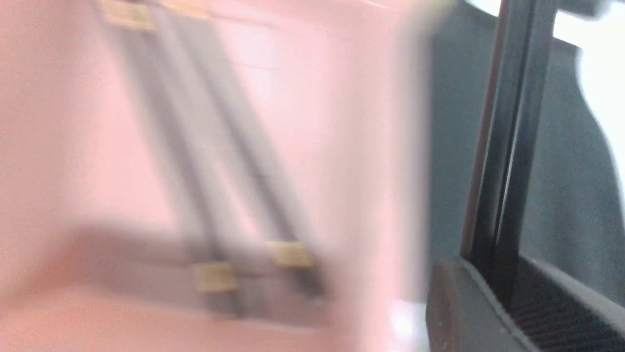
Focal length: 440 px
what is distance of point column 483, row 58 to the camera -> Approximately 31.7 cm.
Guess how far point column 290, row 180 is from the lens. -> The depth is 30.9 cm.
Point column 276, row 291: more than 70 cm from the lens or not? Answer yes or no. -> No
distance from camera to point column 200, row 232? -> Approximately 30.2 cm.
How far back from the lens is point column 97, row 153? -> Point column 97, row 153 sits about 30.6 cm away.
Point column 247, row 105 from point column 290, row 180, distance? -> Approximately 6.1 cm.
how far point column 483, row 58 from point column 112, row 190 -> Just about 27.7 cm.
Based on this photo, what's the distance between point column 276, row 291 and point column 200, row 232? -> Straight line: 6.6 cm.
